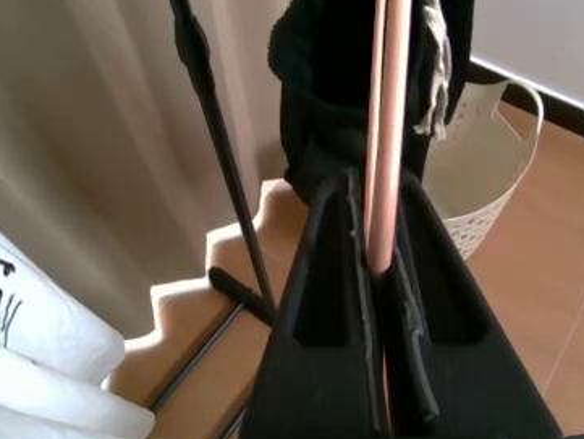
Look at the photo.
(1) Point <542, 308> to point <534, 305>, how far (cm)? Leave out the unit.
Solution: 2
(2) How far back from the lens is point <486, 216> (cm)? Leave out the unit.
Solution: 104
(3) Where along the depth axis is point <55, 323>, counting from the camera (cm)? Leave out the unit.
Solution: 71
(4) How far away does point <120, 255> sit from the point where this was shot (cm)? Leave out the unit.
Solution: 109
(5) Out of point <534, 305> and point <112, 106>, which one is the farther away?
Solution: point <534, 305>
